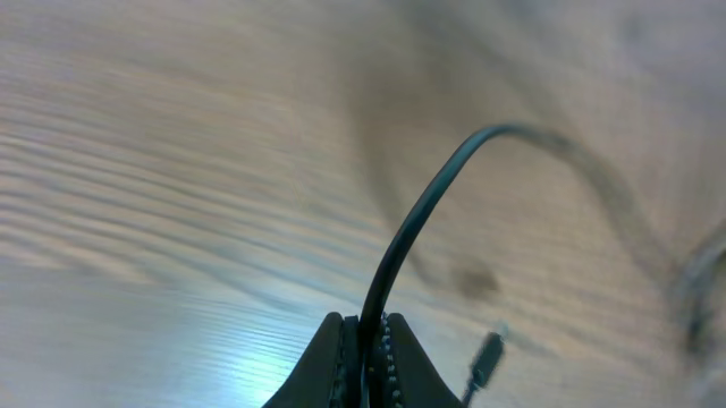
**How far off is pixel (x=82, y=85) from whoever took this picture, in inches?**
approx. 10 inches

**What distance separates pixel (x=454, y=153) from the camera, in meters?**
approx. 0.26 meters

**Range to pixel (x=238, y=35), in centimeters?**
approx. 26 centimeters

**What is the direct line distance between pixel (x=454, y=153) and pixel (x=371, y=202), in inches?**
approx. 3 inches

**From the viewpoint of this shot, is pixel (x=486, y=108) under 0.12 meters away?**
no

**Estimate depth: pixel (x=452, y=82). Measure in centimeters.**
approx. 27 centimeters

